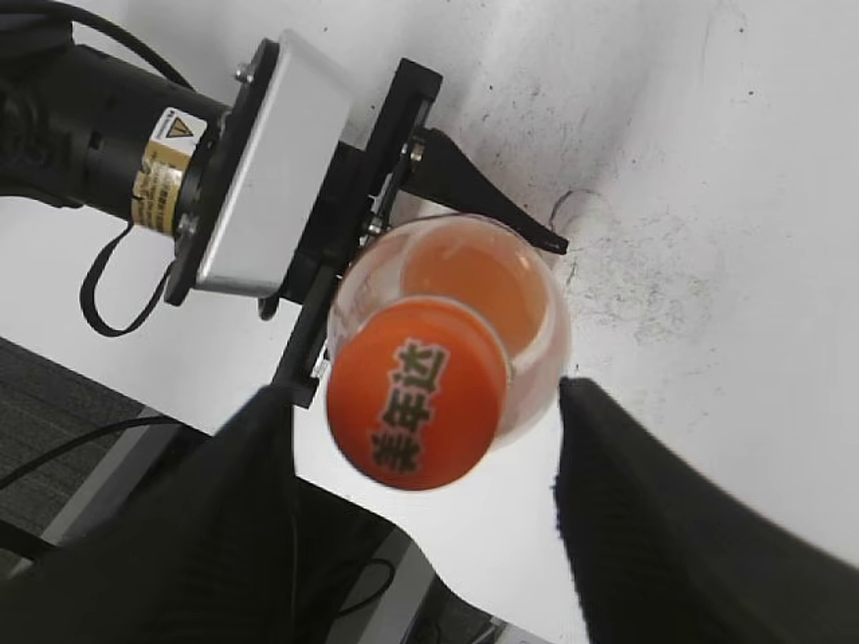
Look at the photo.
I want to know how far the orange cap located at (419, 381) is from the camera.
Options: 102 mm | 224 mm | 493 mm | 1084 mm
102 mm
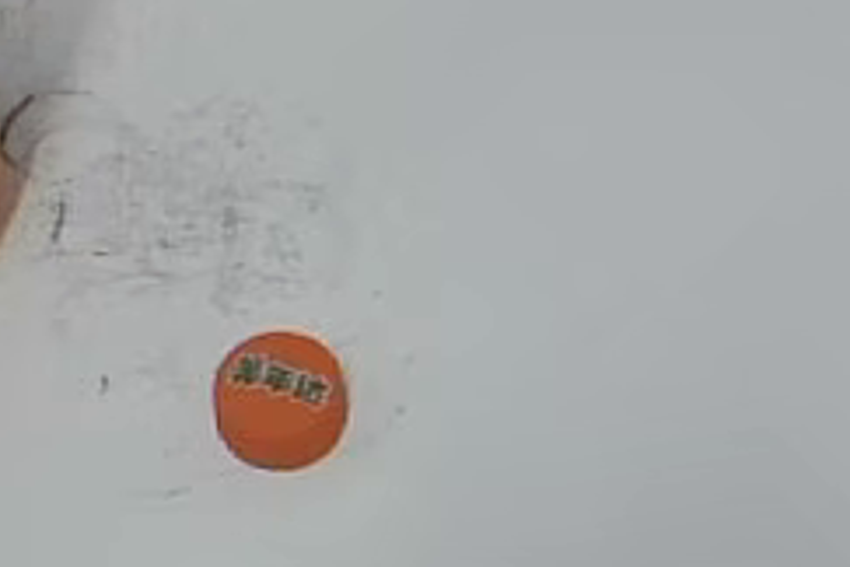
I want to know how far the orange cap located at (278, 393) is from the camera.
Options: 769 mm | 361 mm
361 mm
